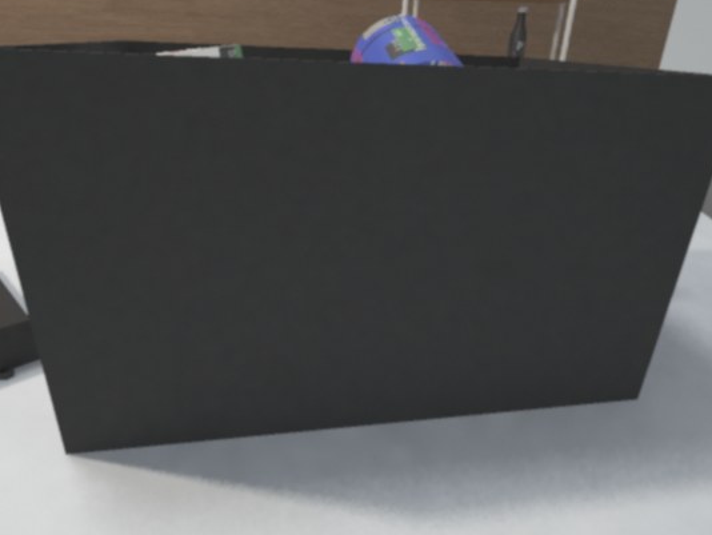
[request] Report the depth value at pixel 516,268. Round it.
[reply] Approx. 29cm.
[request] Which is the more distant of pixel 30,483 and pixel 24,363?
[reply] Pixel 24,363.
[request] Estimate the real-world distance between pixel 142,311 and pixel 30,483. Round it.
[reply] Approx. 12cm.
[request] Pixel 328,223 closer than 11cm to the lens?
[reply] No.
